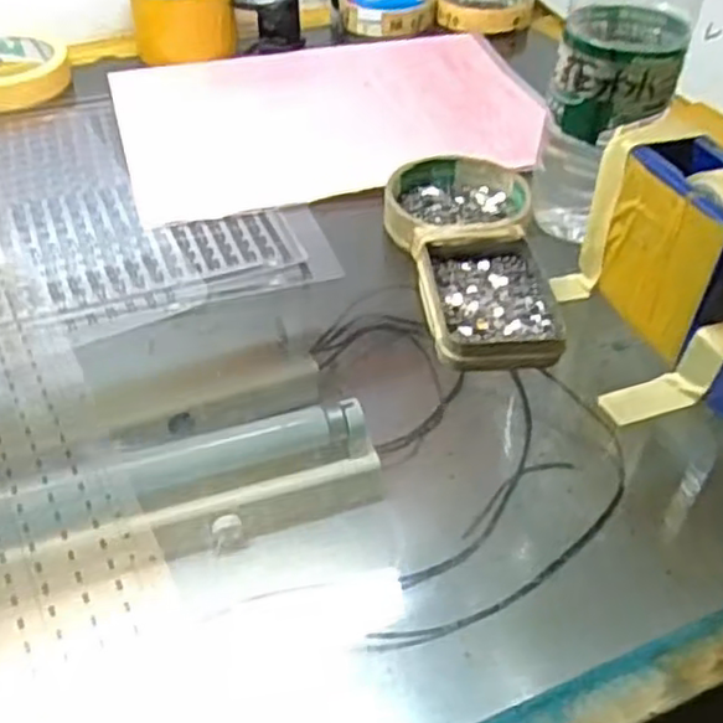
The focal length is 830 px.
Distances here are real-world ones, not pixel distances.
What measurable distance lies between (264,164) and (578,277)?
22.0 centimetres

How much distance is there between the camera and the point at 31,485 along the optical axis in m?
0.34

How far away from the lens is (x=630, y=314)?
42.1 cm

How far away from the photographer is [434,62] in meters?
0.67

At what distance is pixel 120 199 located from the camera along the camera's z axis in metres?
0.51

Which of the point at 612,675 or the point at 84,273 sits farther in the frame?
the point at 84,273

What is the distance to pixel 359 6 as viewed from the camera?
70.6 cm

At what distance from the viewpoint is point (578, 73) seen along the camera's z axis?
0.42 meters

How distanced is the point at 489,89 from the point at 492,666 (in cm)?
45.2

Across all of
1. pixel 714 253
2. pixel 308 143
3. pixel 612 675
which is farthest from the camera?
pixel 308 143

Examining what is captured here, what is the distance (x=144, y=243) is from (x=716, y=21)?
0.42 m

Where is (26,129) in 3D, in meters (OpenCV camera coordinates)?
(-0.231, -0.160, 0.572)

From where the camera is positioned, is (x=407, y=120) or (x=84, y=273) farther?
(x=407, y=120)

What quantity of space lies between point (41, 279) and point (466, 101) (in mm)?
344

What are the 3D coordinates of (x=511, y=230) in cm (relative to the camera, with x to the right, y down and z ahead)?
(8.1, -7.1, 45.6)

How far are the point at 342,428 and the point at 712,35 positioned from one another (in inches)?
14.79

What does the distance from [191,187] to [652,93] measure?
0.27m

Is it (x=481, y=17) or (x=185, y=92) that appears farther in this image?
(x=481, y=17)

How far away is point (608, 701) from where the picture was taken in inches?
11.28

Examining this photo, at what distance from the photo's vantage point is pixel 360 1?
732 millimetres

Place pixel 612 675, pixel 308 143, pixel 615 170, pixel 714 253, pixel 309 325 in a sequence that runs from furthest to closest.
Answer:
pixel 309 325
pixel 308 143
pixel 615 170
pixel 714 253
pixel 612 675

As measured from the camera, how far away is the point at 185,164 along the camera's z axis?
0.55 m

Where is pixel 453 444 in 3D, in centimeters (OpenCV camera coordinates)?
(6.5, 5.9, 58.7)
